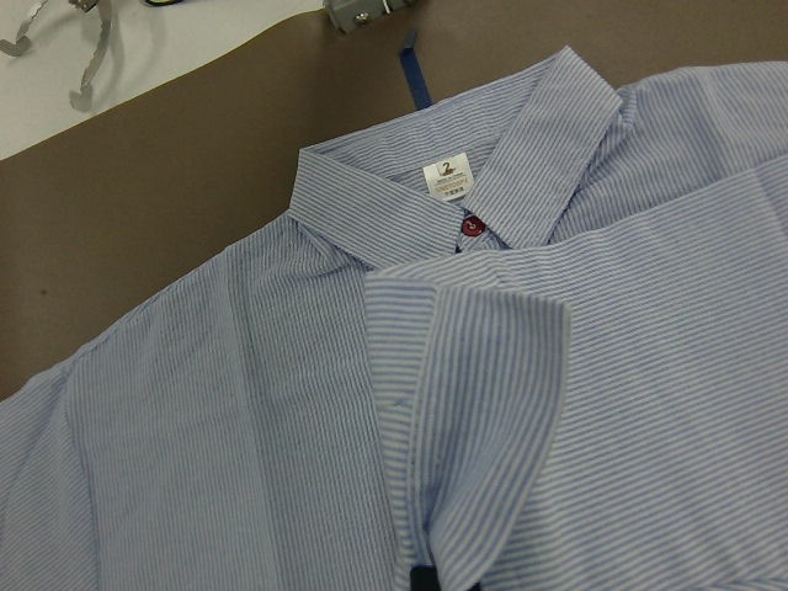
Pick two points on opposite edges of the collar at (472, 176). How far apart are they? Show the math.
Physical span ≈ 16.5 cm
Opposite edges: (323, 234), (610, 123)
Apparent span = sqrt((610 - 323)^2 + (234 - 123)^2) = 308 px
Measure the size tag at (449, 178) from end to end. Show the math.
Physical span ≈ 2.5 cm
Opposite edges: (427, 186), (471, 172)
Apparent span = sqrt((471 - 427)^2 + (186 - 172)^2) = 46 px
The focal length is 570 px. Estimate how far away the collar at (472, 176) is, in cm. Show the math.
Depth = focal length * physical span / apparent span = 570 * 16.5 / 308 = 30.5 cm
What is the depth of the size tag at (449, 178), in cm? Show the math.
Depth = focal length * physical span / apparent span = 570 * 2.5 / 46 = 31.0 cm
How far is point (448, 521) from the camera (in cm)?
16.5
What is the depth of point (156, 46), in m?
0.545
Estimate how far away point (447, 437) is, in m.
0.173
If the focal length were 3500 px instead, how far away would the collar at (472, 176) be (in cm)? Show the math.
Depth = focal length * physical span / apparent span = 3500 * 16.5 / 308 = 187.5 cm
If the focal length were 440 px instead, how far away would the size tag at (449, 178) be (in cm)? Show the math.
Depth = focal length * physical span / apparent span = 440 * 2.5 / 46 = 23.9 cm
